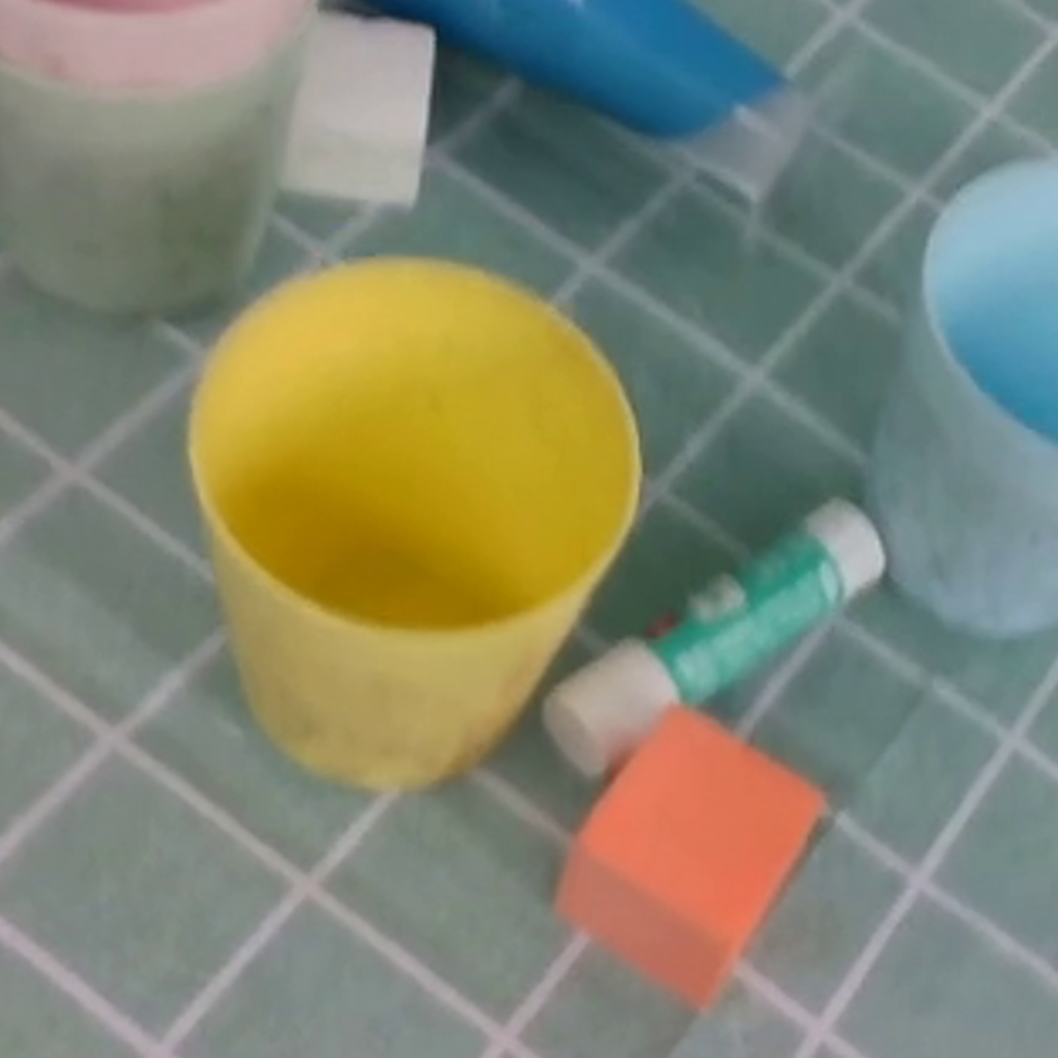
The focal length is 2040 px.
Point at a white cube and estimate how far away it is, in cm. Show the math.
Location: (366, 109)
Opposite edges: (343, 200), (375, 17)
Size in the image = √((375 - 343)² + (200 - 17)²) = 186 px
Physical size ≈ 4.4 cm
Depth = focal length × physical size / size in the image = 2040 × 4.4 / 186 = 48.3 cm
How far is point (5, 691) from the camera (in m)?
0.410
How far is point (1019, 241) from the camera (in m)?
0.441
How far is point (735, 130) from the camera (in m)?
0.499
